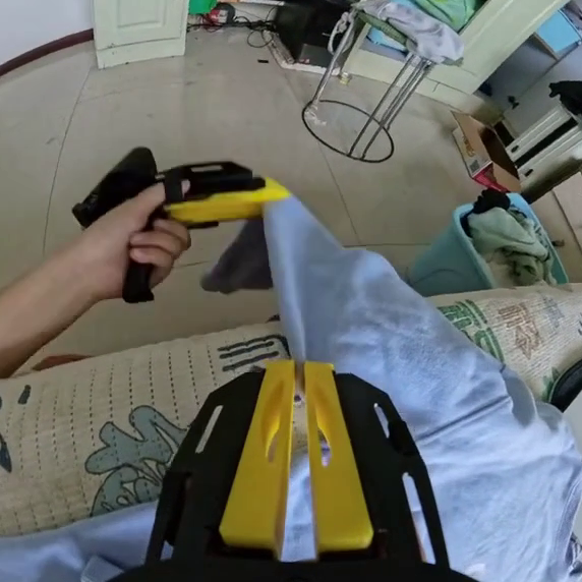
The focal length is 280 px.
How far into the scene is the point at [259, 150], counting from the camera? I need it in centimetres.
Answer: roughly 106.9cm
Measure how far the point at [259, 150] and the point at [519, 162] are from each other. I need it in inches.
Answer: roughly 60.2in
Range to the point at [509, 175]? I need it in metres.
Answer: roughly 1.298m
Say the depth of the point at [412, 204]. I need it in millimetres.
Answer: roughly 1164mm
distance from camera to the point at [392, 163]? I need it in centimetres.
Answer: roughly 125.3cm
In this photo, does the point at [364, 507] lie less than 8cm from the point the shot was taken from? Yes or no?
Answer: yes
